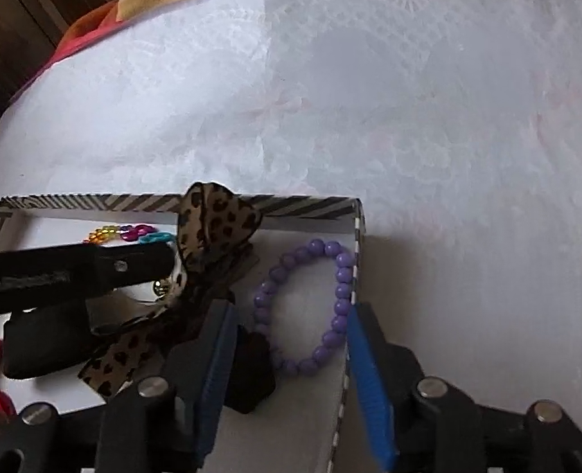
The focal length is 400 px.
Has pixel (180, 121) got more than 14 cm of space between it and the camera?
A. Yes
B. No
A.
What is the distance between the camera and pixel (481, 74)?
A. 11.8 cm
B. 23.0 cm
B.
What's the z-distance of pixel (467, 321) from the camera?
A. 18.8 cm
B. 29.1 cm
A.
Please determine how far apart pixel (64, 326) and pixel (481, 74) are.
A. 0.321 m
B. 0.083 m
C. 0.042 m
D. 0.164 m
A.
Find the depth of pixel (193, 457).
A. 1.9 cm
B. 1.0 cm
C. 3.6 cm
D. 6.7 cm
D.
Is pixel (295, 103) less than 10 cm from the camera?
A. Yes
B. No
B.
